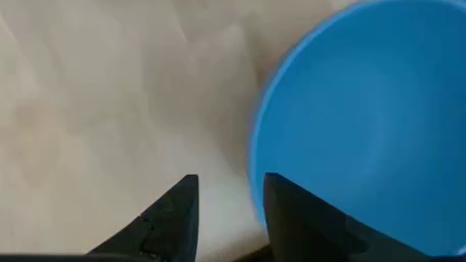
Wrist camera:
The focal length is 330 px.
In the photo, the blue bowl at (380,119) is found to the right of the gripper.
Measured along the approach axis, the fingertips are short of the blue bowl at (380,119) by 11.5 cm.
